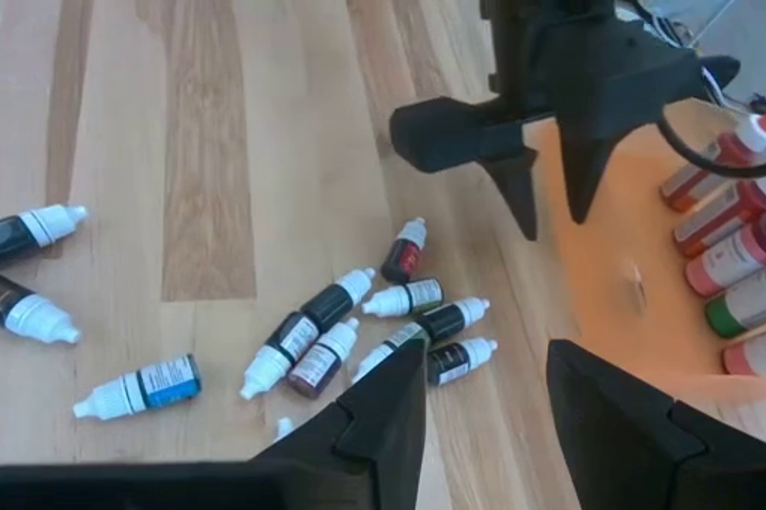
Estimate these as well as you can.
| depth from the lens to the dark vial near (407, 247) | 29.7 cm. |
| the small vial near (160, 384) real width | 1.7 cm. |
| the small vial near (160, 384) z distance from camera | 21.4 cm. |
